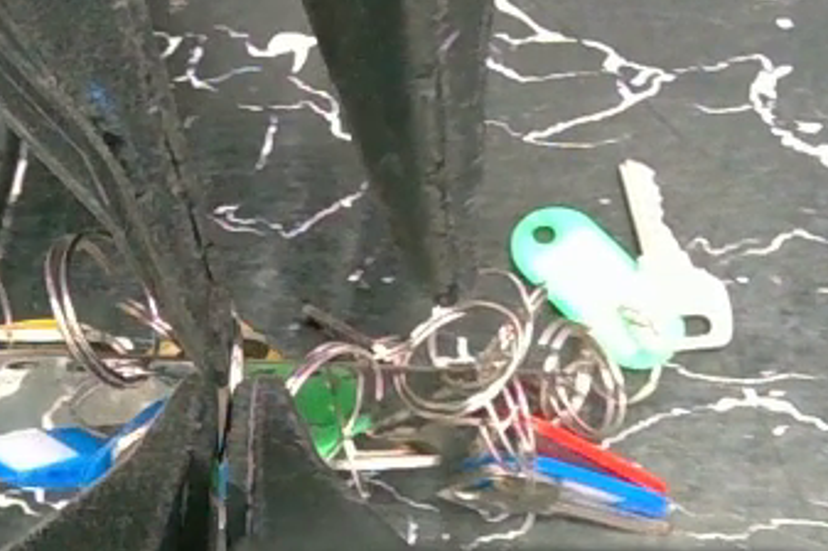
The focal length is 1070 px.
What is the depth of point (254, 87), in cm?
30.4
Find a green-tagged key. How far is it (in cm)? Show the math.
Pixel: (576, 261)
Edge pixels: (527, 217), (670, 353)
Apparent size = sqrt((670 - 527)**2 + (353 - 217)**2) = 197 px
Actual size ~ 4.8 cm
Depth = focal length * actual size / apparent size = 1070 * 4.8 / 197 = 26.1 cm
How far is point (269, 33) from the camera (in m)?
0.311
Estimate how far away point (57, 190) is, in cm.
30.5
